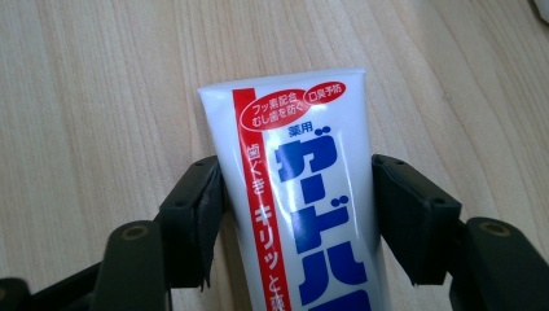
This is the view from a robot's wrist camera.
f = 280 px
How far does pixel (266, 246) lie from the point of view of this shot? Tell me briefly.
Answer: Estimated at 0.088 m.
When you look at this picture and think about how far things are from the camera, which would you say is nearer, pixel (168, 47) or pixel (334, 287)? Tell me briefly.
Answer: Pixel (334, 287) is closer.
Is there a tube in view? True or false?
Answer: true
